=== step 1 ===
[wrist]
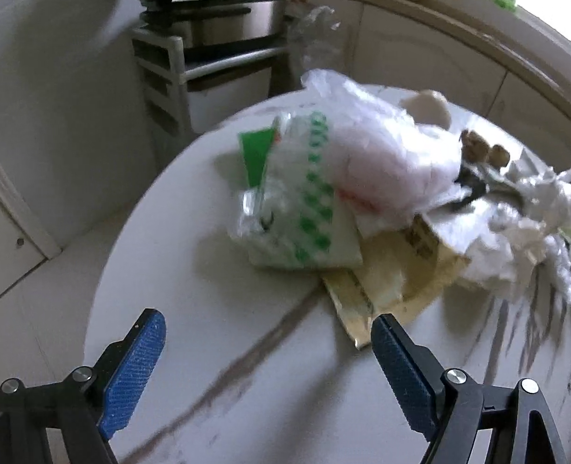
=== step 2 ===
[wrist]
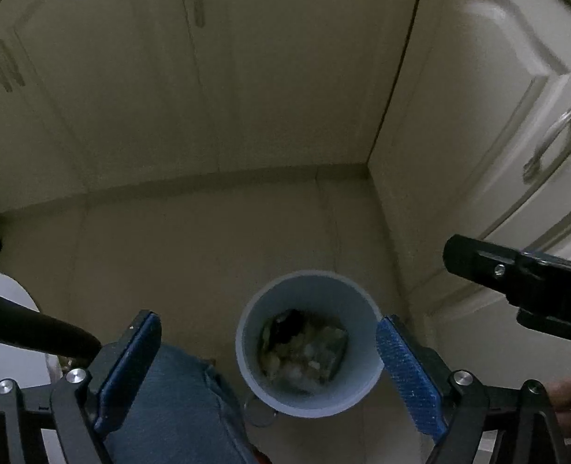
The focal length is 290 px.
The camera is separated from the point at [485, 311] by 0.49 m.
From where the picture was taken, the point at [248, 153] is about 0.81 m away.
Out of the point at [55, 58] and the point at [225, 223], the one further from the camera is the point at [225, 223].
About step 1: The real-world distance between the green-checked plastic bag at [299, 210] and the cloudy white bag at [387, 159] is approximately 0.06 m.
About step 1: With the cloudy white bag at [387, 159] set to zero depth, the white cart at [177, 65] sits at 0.56 m.
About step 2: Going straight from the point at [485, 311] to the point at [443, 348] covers 0.20 m.
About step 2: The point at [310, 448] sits 0.58 m from the camera.
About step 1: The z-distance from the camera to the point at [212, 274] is 0.21 m.
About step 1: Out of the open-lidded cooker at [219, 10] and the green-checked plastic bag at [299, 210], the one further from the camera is the open-lidded cooker.
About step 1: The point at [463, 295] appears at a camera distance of 0.23 m.
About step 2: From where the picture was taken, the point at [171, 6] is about 0.40 m away.
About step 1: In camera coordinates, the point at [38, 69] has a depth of 0.57 m.
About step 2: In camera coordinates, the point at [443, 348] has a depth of 0.63 m.
